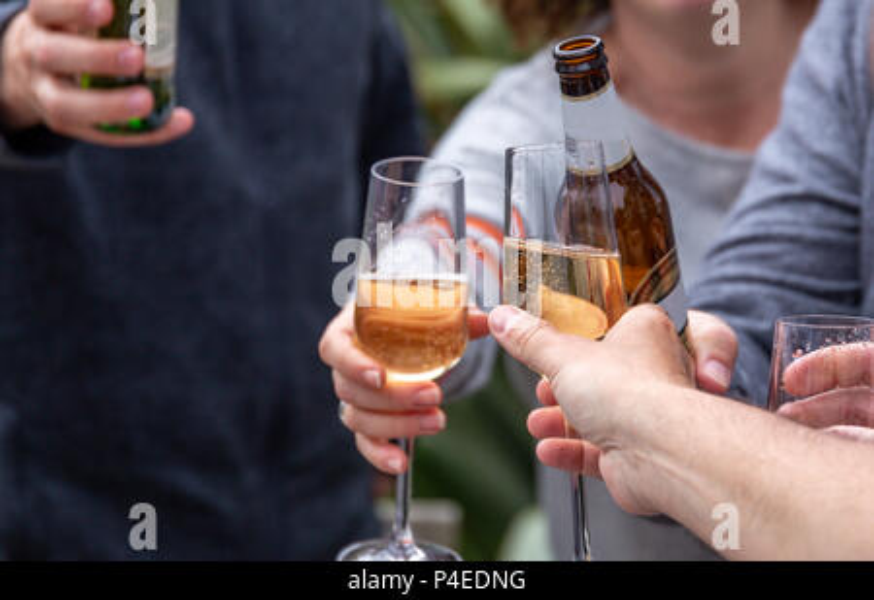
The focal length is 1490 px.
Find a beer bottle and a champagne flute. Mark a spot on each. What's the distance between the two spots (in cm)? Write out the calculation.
Beer bottle: pixel (624, 179), depth: about 79.6 cm
Champagne flute: pixel (562, 253), depth: about 74.3 cm
Offset across the image: about 5.5 cm
Depth offset = 79.6 - 74.3 = 5.3 cm
Distance = sqrt(offset across the image^2 + depth offset^2) = sqrt(5.5^2 + 5.3^2) = 7.6 cm
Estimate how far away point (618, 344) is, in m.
0.70
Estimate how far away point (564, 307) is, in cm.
74.3
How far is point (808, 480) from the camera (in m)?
0.65
